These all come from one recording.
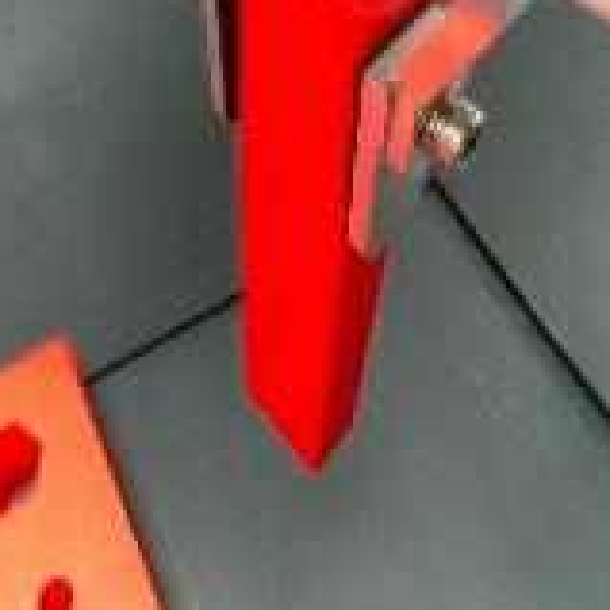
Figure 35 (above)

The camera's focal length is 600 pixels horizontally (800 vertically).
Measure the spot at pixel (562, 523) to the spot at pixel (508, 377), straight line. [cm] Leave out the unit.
7.1
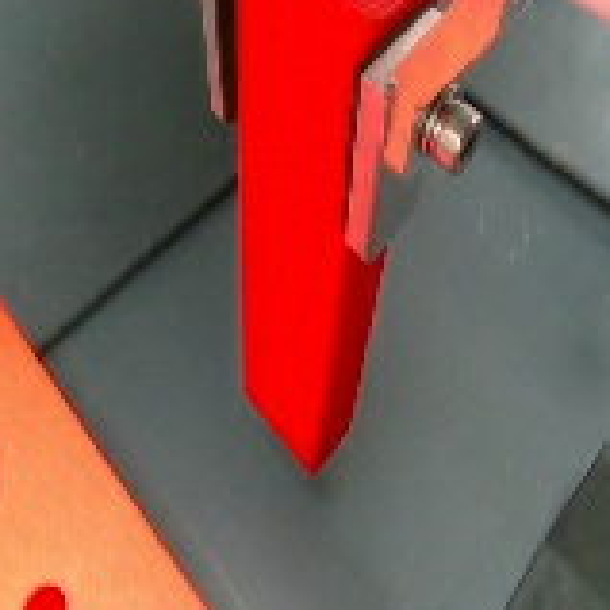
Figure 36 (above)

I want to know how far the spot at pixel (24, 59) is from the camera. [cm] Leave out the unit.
26.9
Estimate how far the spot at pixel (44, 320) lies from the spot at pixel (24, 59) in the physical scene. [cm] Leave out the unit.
9.3
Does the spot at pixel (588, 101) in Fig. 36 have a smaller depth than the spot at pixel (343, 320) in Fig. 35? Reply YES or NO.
NO.
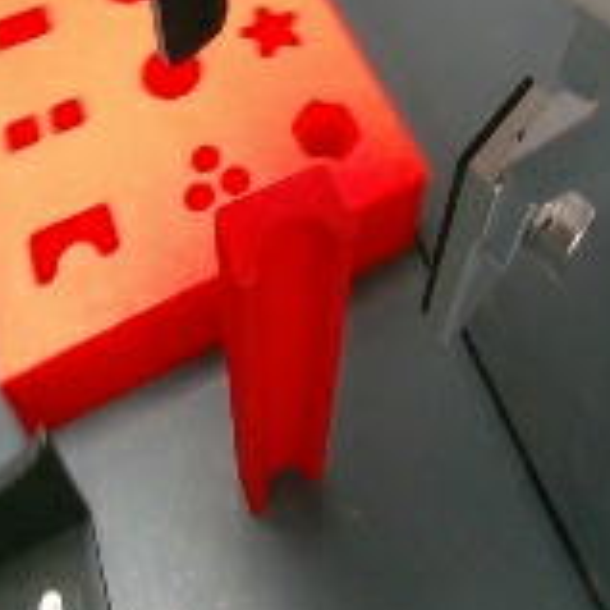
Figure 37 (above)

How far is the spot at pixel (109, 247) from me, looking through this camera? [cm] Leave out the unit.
29.1
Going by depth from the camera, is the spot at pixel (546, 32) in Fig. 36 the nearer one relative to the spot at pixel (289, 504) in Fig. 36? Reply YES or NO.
NO.
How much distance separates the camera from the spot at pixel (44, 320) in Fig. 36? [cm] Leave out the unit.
28.3
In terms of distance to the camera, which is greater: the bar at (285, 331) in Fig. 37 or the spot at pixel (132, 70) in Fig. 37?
spot at pixel (132, 70) in Fig. 37
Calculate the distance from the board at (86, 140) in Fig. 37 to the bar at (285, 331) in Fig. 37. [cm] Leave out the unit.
16.8
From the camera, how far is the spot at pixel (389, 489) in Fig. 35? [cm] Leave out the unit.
34.5
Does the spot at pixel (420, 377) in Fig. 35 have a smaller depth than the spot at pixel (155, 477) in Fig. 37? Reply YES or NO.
NO.
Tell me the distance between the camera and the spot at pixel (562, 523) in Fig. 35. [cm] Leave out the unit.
34.3
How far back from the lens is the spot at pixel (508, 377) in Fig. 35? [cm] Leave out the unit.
38.2
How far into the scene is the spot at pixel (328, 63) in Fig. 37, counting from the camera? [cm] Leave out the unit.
35.1
